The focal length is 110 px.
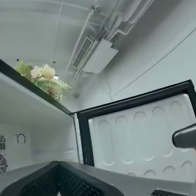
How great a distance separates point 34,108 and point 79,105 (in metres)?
4.563

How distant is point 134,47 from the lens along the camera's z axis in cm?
236.5

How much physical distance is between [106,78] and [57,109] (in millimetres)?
3001

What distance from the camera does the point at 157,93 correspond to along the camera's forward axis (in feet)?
1.094

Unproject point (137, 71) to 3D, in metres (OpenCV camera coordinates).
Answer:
(0.848, -0.553, 2.319)

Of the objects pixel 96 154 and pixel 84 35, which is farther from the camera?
pixel 84 35

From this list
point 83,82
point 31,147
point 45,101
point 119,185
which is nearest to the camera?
point 119,185

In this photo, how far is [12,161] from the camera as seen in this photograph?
0.769 feet

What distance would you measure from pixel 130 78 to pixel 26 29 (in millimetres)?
2588

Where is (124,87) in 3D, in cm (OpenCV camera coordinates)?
(62.7, -25.9, 263.3)

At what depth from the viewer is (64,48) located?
271.2 centimetres

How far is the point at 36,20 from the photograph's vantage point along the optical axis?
1752 mm

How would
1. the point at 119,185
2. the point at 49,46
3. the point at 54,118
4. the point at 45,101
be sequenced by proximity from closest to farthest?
the point at 119,185 < the point at 45,101 < the point at 54,118 < the point at 49,46

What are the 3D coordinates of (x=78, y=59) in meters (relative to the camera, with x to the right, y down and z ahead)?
(-0.456, -0.976, 2.563)

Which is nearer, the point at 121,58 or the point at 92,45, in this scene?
the point at 92,45

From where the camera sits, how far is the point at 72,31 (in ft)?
7.627

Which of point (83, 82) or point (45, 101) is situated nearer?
point (45, 101)

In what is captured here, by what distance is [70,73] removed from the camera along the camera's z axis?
11.251 feet

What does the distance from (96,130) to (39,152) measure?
0.243m

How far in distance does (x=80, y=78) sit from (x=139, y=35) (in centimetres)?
229.4

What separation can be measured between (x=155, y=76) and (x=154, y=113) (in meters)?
1.927

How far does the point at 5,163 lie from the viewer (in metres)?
0.201

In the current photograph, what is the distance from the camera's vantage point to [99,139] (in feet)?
1.127
